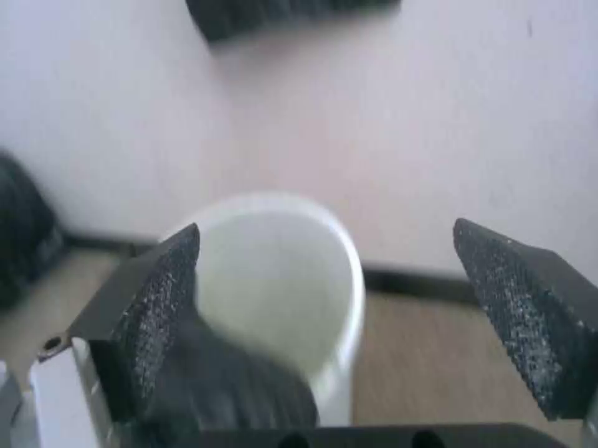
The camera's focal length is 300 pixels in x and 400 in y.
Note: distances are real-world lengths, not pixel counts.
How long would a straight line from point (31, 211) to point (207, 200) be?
0.340 meters
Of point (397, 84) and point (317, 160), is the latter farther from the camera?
yes
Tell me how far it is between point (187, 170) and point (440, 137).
0.499 meters
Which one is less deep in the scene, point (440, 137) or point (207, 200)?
point (440, 137)
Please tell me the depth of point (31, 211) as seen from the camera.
0.597 meters
